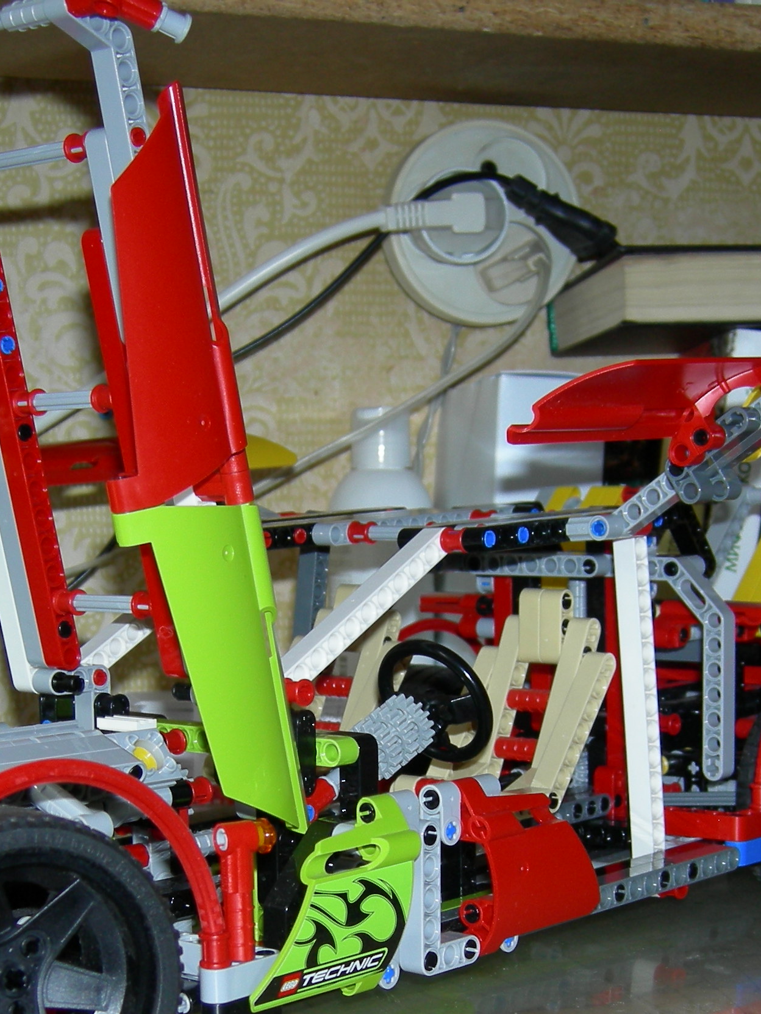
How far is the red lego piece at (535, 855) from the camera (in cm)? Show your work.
Opposite edges: (480, 785), (481, 953)
Real size ≈ 4.5 cm
Size in pixels = √((481 − 480)² + (953 − 785)²) = 168 px
Focal length ≈ 2070 px
Depth = focal length × real size ÷ size in pixels = 2070 × 4.5 ÷ 168 = 55.4 cm
